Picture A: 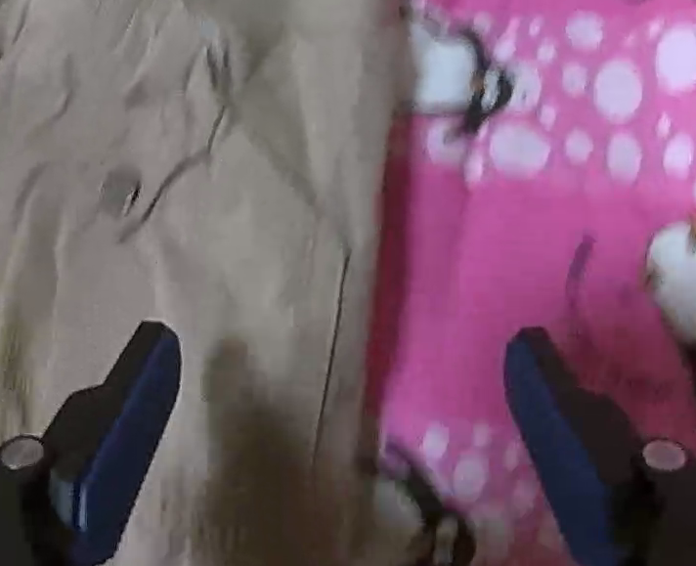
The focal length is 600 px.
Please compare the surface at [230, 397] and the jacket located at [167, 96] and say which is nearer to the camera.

surface at [230, 397]

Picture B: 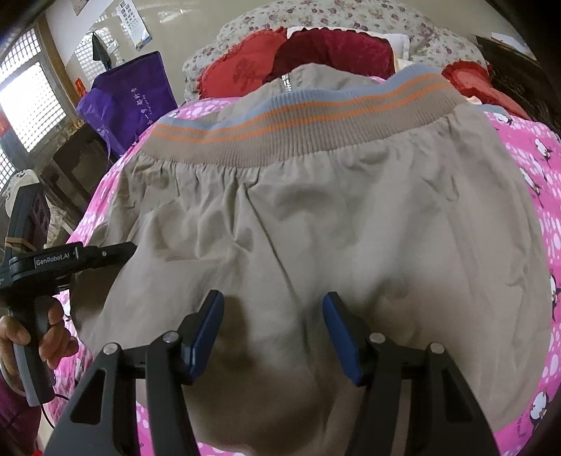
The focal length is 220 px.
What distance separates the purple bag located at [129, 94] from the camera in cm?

41.1

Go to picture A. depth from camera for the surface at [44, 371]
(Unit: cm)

16.6

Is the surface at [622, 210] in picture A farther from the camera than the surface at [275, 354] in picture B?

Yes.

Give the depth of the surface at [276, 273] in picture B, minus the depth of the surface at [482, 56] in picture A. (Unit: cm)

-6.3

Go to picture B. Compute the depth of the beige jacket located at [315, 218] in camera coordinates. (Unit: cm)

13.4

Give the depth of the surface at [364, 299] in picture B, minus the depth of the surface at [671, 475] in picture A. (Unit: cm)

3.2

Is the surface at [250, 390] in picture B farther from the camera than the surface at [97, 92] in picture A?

No.

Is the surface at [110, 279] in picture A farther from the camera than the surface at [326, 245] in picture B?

Yes.

